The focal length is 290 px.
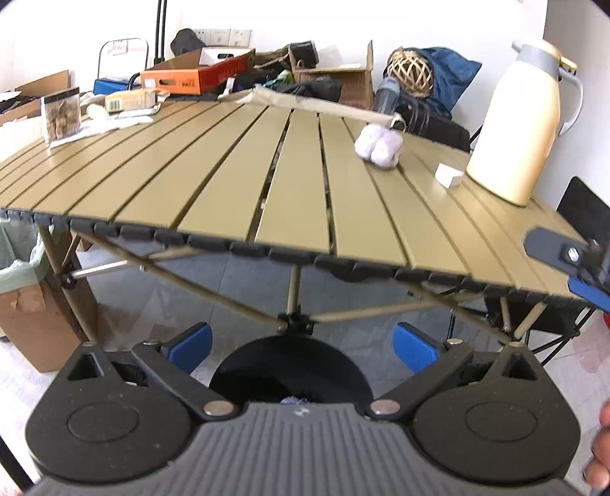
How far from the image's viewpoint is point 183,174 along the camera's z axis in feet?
0.878

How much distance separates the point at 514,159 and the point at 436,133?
1.609 ft

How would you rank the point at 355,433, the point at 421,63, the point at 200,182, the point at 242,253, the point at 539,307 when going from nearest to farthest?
the point at 355,433 < the point at 242,253 < the point at 200,182 < the point at 539,307 < the point at 421,63

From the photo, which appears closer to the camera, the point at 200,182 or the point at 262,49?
the point at 200,182

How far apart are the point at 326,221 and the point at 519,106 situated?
40.2 cm

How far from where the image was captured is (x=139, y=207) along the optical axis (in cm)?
20.9

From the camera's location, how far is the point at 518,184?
1.224 feet

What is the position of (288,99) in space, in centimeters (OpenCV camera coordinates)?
(-3.8, -38.5, 63.1)

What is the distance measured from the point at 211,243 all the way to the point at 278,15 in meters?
1.170

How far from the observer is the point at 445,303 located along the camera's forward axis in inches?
13.02

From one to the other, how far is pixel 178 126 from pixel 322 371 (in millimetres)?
471

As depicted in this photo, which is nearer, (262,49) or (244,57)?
(244,57)

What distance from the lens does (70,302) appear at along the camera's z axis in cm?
37.8

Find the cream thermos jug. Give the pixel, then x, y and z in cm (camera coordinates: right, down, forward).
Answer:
(522, 126), at (35.5, -20.8, 32.3)

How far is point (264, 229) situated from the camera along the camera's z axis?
0.684 ft

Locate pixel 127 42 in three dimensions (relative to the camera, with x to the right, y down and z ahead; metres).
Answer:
(-0.811, -0.977, 0.843)

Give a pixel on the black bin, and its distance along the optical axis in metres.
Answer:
[292, 372], 0.453 metres

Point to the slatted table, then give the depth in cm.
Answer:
(236, 179), 27.0 cm

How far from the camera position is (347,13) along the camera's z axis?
83.6 centimetres

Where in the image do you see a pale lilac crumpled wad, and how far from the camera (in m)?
(379, 147), 0.356 m

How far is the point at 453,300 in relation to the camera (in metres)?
0.340
